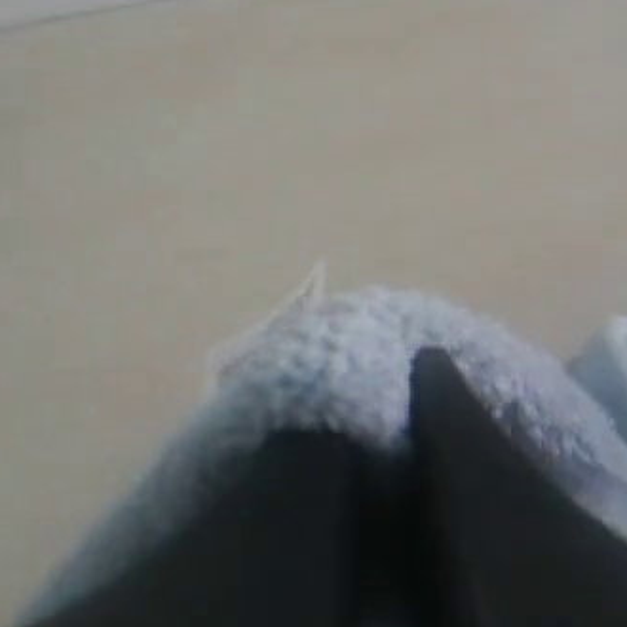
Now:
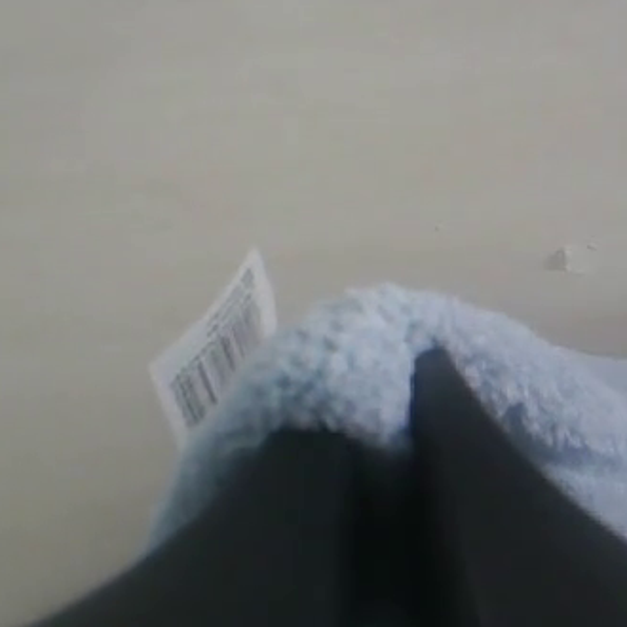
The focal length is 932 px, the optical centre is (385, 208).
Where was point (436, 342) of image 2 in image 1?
moved
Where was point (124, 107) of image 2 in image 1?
[35, 296]
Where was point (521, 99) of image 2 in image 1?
[445, 242]
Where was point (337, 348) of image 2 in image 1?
moved
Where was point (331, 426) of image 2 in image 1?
on the gripper
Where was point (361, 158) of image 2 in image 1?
[286, 326]
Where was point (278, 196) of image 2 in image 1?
[201, 380]
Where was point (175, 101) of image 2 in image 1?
[88, 284]
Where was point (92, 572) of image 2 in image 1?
out of view
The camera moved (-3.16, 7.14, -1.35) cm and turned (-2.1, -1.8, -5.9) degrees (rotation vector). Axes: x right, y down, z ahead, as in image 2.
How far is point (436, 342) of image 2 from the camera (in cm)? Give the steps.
In image 1: it moved, so can't triangulate
Depth: about 12.0 cm
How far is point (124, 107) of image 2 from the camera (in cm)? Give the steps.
In image 1: (35, 296)
Lens distortion: small
With the camera's turn undone = (35, 296) rotated by (2.1, 1.8, 5.9) degrees = (63, 226)
Parallax in y = 226 - 107 = 119 px
Pixels from centre = 226 - 208 = 18 px
Depth = (focal length * move down - pixels from centre * move ahead) / parallax = (932 * 7.14 - 18 * (-1.35)) / 119 = (6654.48 - (-24.3)) / 119 = 6678.78 / 119 = 56.1 cm
